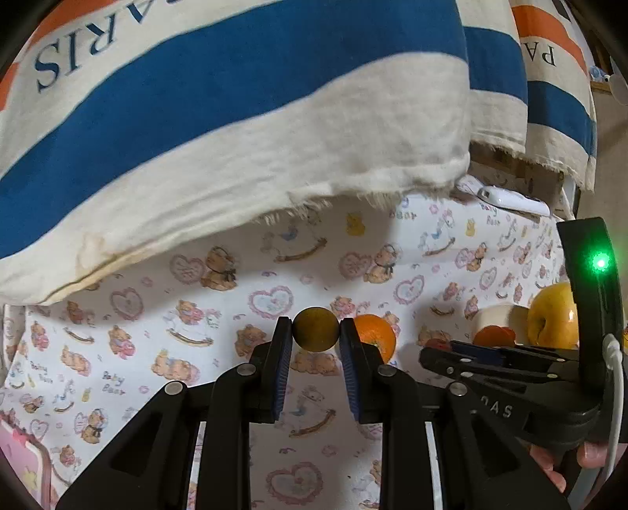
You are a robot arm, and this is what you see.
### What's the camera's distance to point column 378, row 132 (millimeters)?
Depth: 68 millimeters.

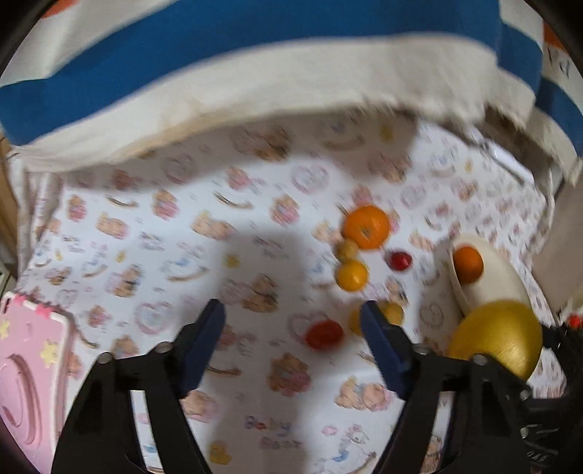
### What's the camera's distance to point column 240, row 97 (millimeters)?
Depth: 108 millimeters.

